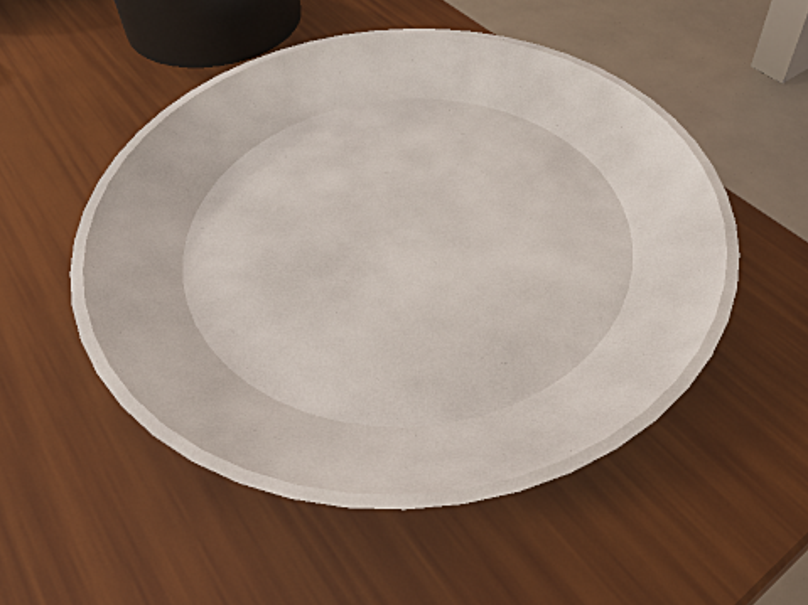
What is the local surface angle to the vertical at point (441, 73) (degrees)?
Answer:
64 deg
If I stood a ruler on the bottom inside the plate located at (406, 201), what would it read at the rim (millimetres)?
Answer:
17 mm
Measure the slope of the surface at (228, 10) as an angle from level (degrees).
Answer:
90 deg
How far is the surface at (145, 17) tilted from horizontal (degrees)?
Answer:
90 deg
